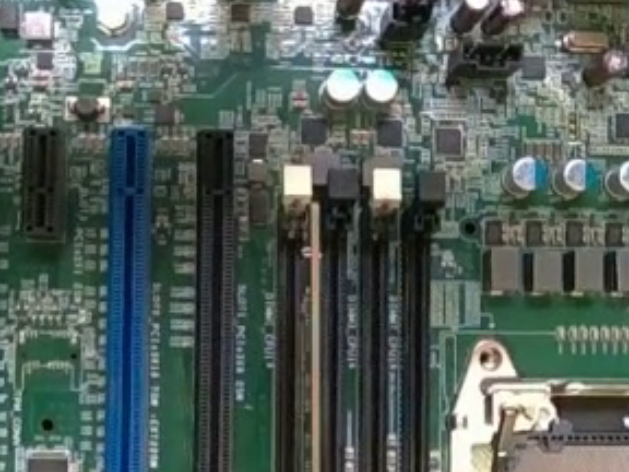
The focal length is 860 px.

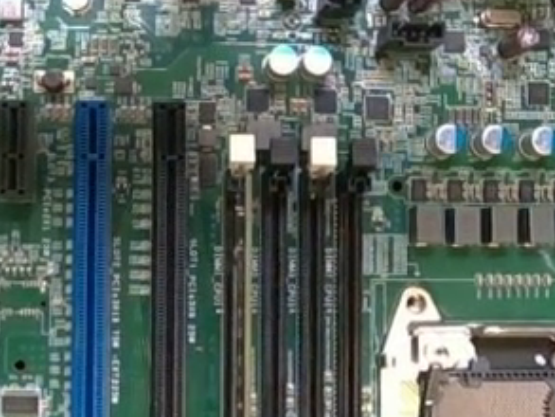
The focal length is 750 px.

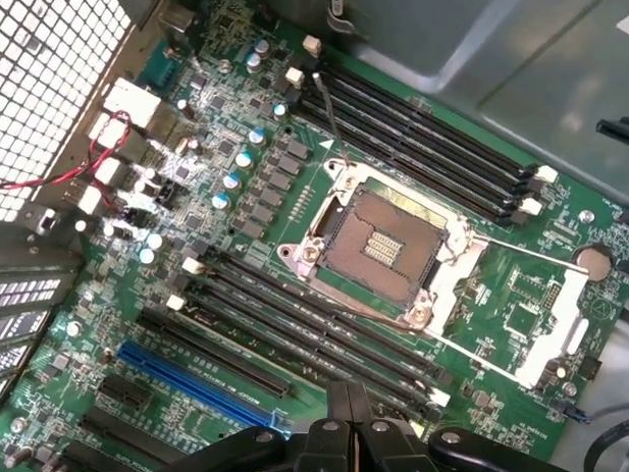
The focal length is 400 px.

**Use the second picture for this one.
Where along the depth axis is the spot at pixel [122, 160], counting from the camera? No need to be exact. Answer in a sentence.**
The camera's distance to the spot at pixel [122, 160] comes out to 20 centimetres.

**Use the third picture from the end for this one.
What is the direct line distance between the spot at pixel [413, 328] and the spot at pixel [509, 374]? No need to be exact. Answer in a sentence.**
The spot at pixel [509, 374] lies at a distance from the spot at pixel [413, 328] of about 3 centimetres.

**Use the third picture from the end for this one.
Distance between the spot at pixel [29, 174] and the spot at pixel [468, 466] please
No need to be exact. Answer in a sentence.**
The Euclidean distance from the spot at pixel [29, 174] to the spot at pixel [468, 466] measures 13 centimetres.

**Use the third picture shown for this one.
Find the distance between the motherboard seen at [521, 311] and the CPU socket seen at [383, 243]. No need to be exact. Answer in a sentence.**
A string stretched from the motherboard seen at [521, 311] to the CPU socket seen at [383, 243] would measure 9 centimetres.

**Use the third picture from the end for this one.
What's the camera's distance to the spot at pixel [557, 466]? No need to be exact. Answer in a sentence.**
From where the picture was taken, the spot at pixel [557, 466] is about 21 centimetres away.

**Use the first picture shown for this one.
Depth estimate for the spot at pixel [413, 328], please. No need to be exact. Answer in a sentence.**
The photo places the spot at pixel [413, 328] at a depth of 21 centimetres.

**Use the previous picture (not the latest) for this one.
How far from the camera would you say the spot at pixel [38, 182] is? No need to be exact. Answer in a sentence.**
In camera coordinates, the spot at pixel [38, 182] has a depth of 20 centimetres.

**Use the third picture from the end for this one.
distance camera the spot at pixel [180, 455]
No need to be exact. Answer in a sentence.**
The spot at pixel [180, 455] sits 20 centimetres from the camera.

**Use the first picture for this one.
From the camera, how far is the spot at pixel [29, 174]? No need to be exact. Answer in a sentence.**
The distance between the lens and the spot at pixel [29, 174] is 20 centimetres.

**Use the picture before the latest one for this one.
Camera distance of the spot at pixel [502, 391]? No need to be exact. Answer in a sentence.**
The spot at pixel [502, 391] sits 21 centimetres from the camera.

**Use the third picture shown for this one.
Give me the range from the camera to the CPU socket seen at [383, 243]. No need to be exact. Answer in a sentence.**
From the lens, the CPU socket seen at [383, 243] is about 23 centimetres away.

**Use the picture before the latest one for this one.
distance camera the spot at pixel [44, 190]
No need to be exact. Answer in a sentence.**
Seen from the camera, the spot at pixel [44, 190] lies at a depth of 20 centimetres.

